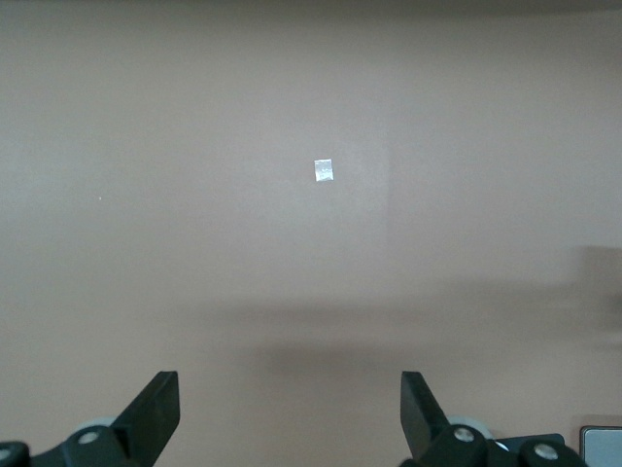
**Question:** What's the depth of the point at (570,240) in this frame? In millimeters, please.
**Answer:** Approximately 524 mm.

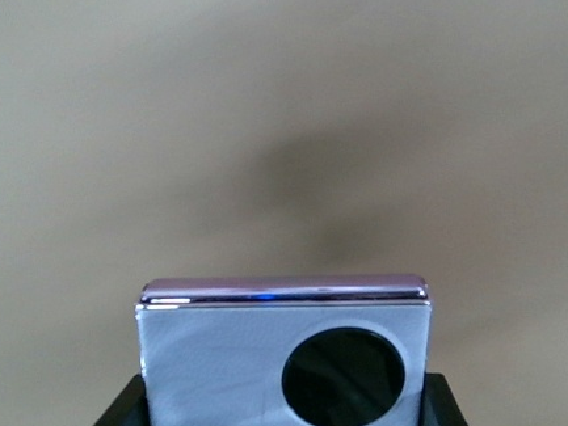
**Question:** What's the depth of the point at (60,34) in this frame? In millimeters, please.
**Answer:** Approximately 270 mm.

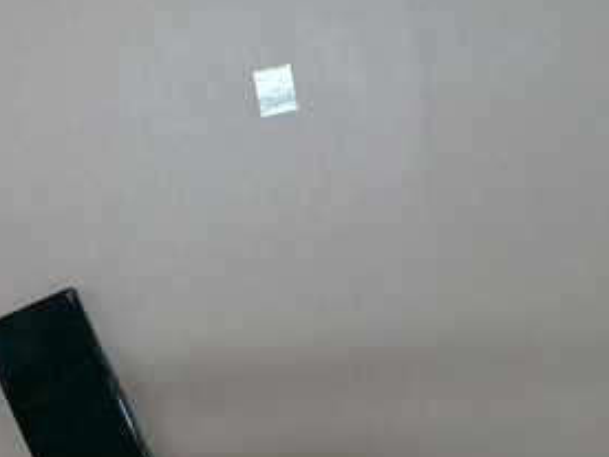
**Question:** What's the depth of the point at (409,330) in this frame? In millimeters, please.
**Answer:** Approximately 567 mm.

